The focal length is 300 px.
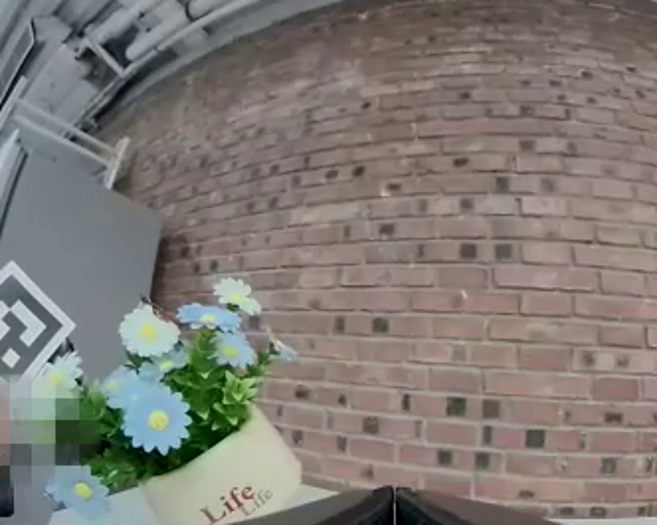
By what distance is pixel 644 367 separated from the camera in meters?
0.383

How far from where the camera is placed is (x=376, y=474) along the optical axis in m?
0.560

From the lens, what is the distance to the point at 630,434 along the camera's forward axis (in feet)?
1.138

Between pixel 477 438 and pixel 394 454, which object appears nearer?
pixel 477 438

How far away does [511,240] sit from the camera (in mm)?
604

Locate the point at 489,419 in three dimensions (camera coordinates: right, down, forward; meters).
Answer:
(0.331, 0.315, 0.498)

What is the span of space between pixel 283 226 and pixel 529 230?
638mm

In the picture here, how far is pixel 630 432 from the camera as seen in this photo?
0.348 metres

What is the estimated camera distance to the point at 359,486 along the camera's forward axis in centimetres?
56.7

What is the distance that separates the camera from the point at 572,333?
0.481 m

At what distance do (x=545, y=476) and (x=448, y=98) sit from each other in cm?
99.8

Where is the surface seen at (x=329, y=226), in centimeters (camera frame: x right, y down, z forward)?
(0.2, -9.4, 81.7)

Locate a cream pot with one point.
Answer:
[222,482]

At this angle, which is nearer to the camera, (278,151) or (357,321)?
(357,321)

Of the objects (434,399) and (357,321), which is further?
(357,321)

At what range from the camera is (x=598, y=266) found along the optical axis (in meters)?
0.499

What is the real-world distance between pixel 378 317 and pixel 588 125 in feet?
2.465

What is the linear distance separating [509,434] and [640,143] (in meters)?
0.825
